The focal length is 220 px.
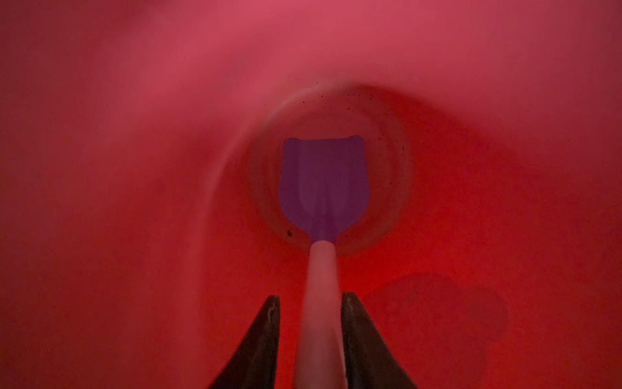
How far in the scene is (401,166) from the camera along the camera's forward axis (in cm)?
16.2

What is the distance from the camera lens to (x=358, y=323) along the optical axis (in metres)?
0.076

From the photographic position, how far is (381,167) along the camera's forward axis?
16.7cm
